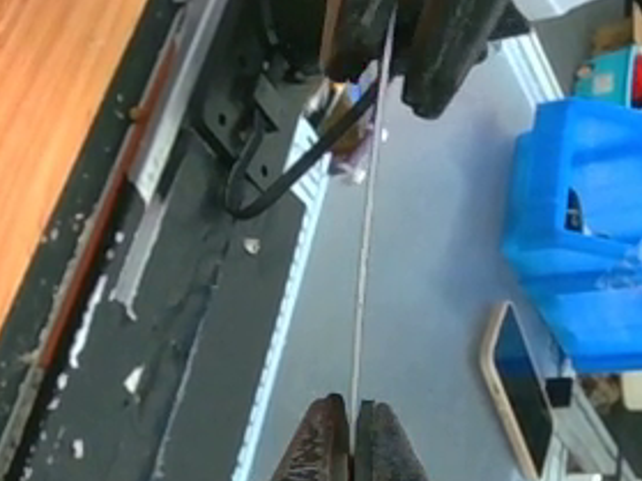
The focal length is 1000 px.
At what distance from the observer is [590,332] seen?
0.88m

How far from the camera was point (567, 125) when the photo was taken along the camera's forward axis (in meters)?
0.84

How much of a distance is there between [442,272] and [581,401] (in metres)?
0.27

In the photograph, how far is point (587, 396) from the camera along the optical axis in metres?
0.95

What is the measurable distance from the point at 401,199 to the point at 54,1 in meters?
0.31

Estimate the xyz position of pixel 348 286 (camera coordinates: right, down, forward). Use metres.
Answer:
(0.017, 0.028, 0.597)

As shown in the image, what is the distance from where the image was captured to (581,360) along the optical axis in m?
0.92

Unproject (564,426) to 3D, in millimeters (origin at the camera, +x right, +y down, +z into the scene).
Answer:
(221, 169, 886)

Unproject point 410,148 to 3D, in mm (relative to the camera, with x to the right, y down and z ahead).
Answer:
(63, -63, 694)

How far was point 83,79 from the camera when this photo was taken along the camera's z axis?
0.43 metres

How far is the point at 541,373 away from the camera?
86.4 centimetres

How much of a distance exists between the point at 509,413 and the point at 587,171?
24.7cm

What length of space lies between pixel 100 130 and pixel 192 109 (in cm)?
6.3

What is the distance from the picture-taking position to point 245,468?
19.08 inches

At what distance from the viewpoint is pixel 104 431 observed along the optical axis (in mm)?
413

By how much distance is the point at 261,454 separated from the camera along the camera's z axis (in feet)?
1.64

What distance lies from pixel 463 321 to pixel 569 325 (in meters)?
0.18
